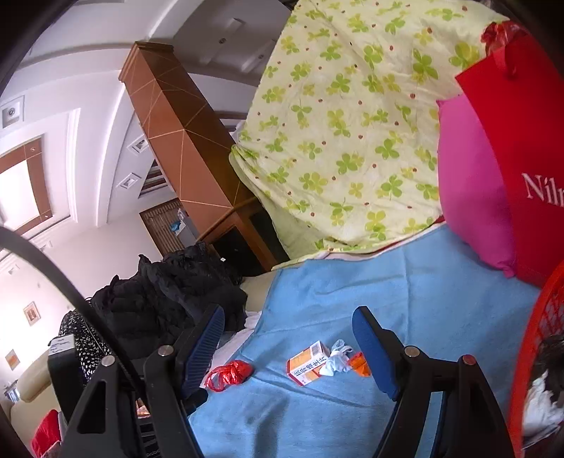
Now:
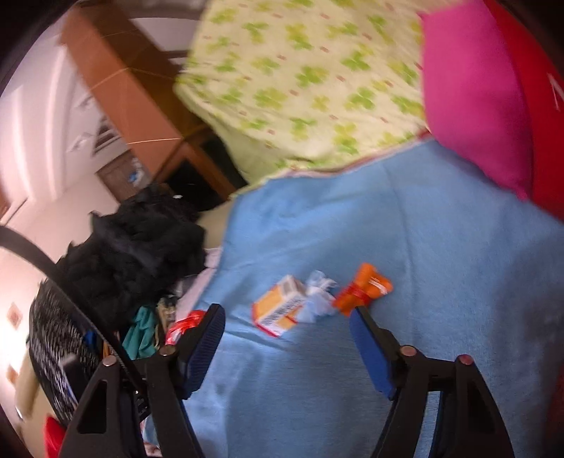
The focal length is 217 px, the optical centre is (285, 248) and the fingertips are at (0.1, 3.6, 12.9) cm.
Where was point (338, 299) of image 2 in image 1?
[352, 360]
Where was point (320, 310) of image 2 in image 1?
[338, 367]
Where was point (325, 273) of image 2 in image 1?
[346, 341]
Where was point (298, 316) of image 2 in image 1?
[321, 371]
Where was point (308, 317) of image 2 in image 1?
[329, 372]
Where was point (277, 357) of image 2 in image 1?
[301, 399]
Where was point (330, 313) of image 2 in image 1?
[345, 369]
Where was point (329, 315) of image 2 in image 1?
[344, 371]
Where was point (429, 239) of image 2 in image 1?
[425, 316]
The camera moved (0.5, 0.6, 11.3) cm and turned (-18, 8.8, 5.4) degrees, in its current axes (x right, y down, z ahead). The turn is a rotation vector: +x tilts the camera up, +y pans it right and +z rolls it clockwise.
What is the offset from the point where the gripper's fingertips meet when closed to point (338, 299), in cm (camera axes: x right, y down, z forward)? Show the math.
Match in image 1: (352, 360)
Lens distortion: too large to triangulate
Depth by eye ≈ 25.2 cm
Right of the camera ≈ 6.4 cm
Down from the camera ≈ 6.2 cm
From the fingertips = (right, down, depth) - fingertips = (6.4, 6.2, 25.2) - (0.1, 3.6, 12.9) = (6.3, 2.6, 12.3) cm
Between the fingers? no
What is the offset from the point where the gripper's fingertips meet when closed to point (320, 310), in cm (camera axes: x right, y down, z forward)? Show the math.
Match in image 1: (338, 367)
Lens distortion: too large to triangulate
Depth by eye ≈ 25.5 cm
Right of the camera ≈ 4.3 cm
Down from the camera ≈ 7.6 cm
From the fingertips = (right, down, depth) - fingertips = (4.3, 7.6, 25.5) - (0.1, 3.6, 12.9) = (4.2, 4.0, 12.6) cm
Between the fingers? no
